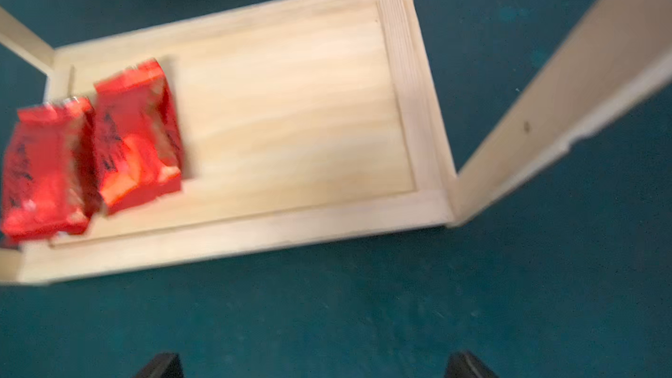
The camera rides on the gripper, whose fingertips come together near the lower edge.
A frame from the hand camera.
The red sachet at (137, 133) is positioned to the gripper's left.
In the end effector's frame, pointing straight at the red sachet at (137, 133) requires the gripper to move up.
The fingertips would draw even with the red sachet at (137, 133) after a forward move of 0.156 m.
